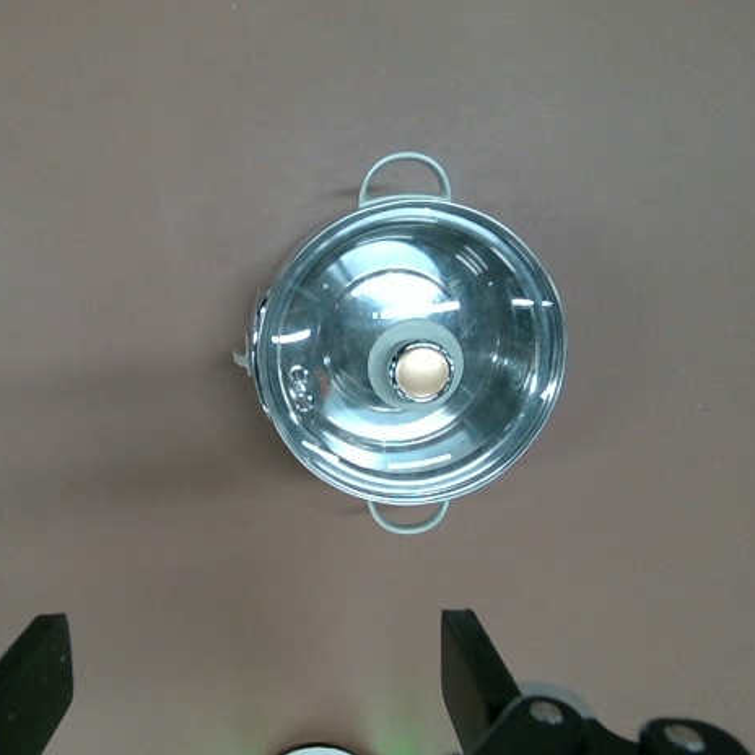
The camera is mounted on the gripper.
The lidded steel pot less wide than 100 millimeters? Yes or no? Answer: No
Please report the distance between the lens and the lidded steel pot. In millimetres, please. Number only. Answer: 447
